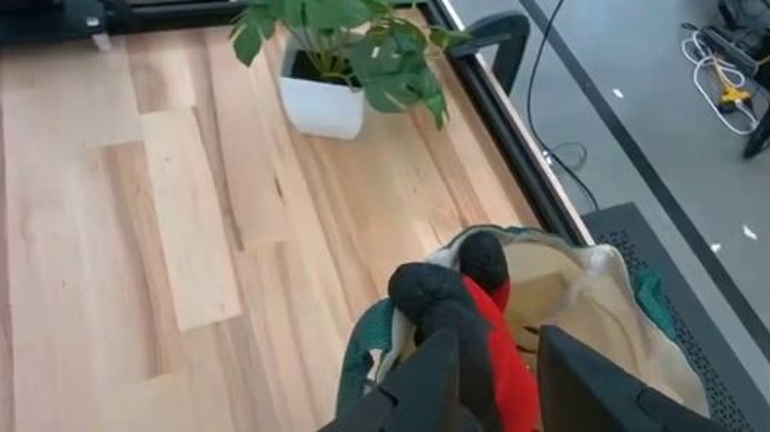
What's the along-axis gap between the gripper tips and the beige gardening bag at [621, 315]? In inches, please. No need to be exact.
5 in from the fingertips.
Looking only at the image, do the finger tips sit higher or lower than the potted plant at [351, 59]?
The finger tips are lower in the image.
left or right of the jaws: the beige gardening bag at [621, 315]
Right, no doubt.
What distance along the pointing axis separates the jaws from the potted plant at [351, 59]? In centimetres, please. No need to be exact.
That'd be 26 cm.
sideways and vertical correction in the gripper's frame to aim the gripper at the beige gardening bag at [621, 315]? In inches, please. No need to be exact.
Move 3 in to the right and 2 in down.
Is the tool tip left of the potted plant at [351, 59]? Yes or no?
no
